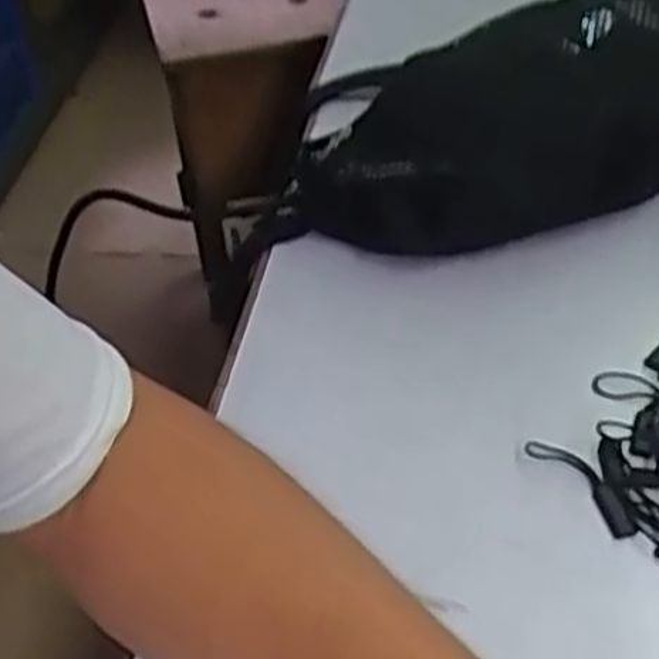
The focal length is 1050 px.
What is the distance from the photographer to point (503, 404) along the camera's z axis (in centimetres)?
45.7

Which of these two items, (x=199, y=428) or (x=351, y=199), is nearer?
(x=199, y=428)

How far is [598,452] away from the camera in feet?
1.417

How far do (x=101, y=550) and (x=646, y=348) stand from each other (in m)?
0.270

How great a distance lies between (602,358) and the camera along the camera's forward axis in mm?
484

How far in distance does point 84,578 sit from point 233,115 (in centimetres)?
87.4

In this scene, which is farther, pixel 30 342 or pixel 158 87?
pixel 158 87

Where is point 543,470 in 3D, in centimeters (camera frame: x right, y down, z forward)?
(9.0, 5.9, 43.8)

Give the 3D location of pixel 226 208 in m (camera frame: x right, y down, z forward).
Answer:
(-0.129, -0.153, 1.329)

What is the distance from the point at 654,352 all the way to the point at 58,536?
0.919 feet

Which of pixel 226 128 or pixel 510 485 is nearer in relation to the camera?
pixel 510 485

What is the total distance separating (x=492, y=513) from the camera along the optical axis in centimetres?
43.3

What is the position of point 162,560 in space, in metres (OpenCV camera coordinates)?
(-0.056, 0.077, 0.350)

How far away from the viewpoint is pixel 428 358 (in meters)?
0.487

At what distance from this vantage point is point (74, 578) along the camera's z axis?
0.369 m

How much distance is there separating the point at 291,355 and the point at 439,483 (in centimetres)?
10.0

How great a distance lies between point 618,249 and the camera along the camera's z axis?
0.540m

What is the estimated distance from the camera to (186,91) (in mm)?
1238

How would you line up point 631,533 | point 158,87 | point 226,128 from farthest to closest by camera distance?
point 158,87, point 226,128, point 631,533

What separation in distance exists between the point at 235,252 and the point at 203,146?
16.7 cm

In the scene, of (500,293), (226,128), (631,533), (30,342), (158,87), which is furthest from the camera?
(158,87)

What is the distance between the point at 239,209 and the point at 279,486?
0.977 metres

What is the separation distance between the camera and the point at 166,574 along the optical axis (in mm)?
347
